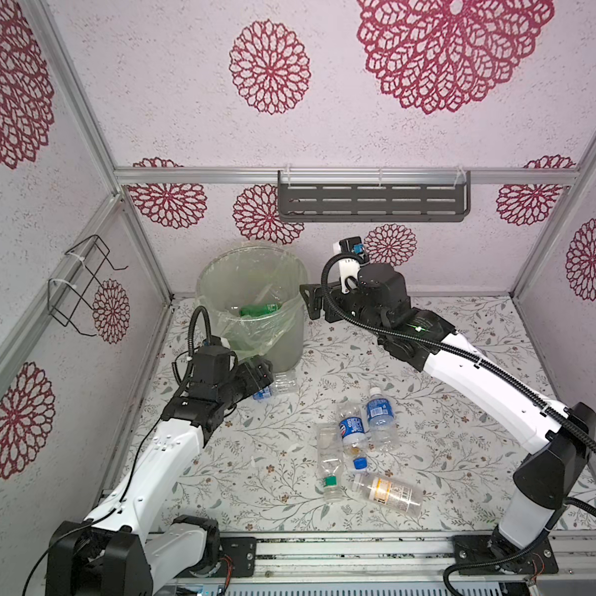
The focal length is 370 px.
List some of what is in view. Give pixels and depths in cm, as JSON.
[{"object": "Pocari bottle white cap", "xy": [381, 423], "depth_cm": 87.8}, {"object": "Pocari bottle blue cap", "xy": [351, 421], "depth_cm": 88.8}, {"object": "clear bottle green cap", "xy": [327, 437], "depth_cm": 91.4}]
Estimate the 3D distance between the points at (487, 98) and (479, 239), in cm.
40.0
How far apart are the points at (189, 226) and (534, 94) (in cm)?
92.4
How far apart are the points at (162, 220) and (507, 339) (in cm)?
107.7
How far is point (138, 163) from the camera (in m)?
0.93
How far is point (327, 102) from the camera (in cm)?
83.0
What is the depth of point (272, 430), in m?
0.94
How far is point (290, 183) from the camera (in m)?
0.95
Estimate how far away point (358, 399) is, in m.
0.99
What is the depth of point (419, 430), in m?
0.94
